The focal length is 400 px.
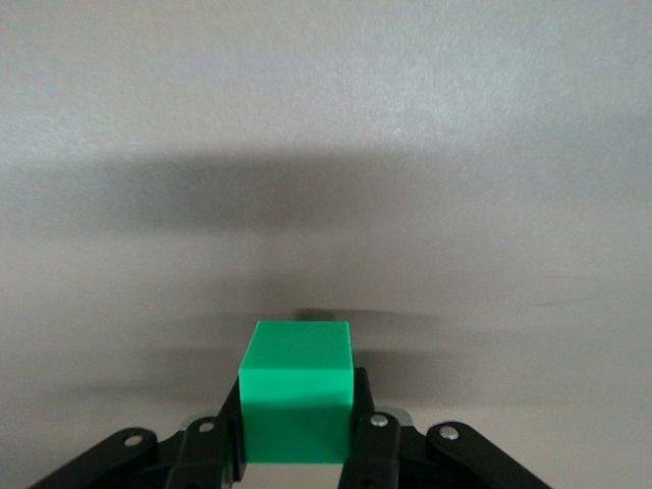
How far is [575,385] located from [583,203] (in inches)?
3.03

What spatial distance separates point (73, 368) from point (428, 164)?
0.575 ft

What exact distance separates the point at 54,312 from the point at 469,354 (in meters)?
0.177

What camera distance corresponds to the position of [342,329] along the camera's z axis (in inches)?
5.66

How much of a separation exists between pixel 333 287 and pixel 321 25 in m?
0.095

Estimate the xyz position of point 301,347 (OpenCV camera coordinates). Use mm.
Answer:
(-9, 33, 129)

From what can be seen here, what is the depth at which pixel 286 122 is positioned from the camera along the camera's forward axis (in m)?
0.142

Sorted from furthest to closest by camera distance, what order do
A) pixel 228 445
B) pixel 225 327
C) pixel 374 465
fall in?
pixel 225 327 → pixel 228 445 → pixel 374 465

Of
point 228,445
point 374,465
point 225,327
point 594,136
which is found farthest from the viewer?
point 225,327

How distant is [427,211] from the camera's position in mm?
148

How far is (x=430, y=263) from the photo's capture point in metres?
0.153

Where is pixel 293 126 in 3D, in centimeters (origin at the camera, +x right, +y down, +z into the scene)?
(-1.3, -4.3, 14.3)

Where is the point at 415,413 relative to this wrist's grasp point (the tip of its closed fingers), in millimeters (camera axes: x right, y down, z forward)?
(48, 13, 7)

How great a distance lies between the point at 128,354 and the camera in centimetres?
17.1

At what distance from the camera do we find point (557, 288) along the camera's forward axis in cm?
15.3

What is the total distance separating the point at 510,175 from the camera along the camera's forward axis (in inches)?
5.62

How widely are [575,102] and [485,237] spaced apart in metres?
0.055

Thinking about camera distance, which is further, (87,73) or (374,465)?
(87,73)

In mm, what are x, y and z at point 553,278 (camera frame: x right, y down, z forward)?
(87, 13, 152)

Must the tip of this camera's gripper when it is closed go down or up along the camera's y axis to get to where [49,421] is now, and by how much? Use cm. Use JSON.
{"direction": "down", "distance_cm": 2.3}

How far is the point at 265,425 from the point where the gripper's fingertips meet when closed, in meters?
0.046

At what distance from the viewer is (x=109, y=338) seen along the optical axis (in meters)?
0.170

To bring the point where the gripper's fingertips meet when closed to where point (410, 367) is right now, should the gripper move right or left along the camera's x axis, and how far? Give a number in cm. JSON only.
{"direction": "right", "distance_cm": 4.5}

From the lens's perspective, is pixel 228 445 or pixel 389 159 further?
pixel 389 159

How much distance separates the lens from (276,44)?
5.34 inches

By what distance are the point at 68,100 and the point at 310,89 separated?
0.295ft

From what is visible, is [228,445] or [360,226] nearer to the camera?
[228,445]
